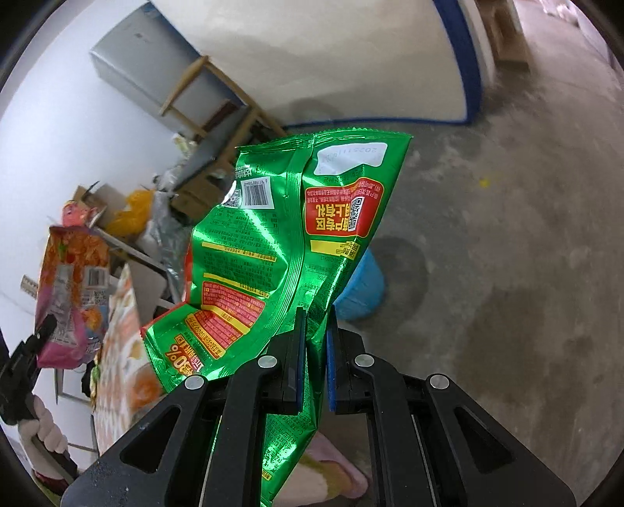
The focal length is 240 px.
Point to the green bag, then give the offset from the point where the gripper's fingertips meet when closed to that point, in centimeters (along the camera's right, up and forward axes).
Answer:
(289, 250), offset (-1.8, 4.0, 0.6)

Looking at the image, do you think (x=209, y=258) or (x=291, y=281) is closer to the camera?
(x=291, y=281)

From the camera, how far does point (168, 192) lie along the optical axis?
4.261ft

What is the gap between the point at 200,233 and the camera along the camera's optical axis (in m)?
0.169

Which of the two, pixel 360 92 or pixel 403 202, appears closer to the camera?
pixel 403 202

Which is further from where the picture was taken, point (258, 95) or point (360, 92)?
point (258, 95)

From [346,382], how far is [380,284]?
19.56 inches

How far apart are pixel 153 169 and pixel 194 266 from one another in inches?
88.17

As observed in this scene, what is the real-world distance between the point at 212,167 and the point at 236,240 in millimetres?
664

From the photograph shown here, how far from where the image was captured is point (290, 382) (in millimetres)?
69

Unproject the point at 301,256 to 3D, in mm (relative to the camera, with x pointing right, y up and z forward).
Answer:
(-10, 0, 129)

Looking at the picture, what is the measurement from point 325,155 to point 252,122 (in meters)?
0.807

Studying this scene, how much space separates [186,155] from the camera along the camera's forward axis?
1.561 meters

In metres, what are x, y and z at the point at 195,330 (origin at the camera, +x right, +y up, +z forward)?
(-0.089, -0.054, 0.151)

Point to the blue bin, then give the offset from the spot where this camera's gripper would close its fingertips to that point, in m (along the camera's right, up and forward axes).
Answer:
(361,289), offset (0.084, -0.031, 0.351)

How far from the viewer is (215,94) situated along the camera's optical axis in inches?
51.47

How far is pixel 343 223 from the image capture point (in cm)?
11.3

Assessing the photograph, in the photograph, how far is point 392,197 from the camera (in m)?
0.683

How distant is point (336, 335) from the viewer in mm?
93
